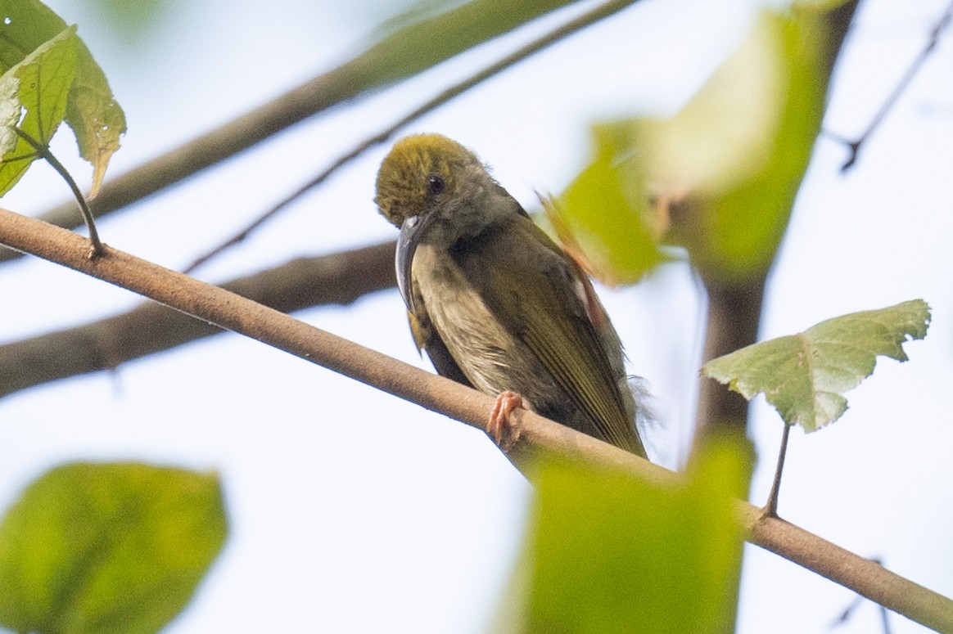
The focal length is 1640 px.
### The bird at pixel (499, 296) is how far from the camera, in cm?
around 43.0 centimetres

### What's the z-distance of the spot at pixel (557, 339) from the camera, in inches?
around 16.7 inches

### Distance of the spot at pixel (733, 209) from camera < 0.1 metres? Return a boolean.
false

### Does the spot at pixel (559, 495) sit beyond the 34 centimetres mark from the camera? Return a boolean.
false

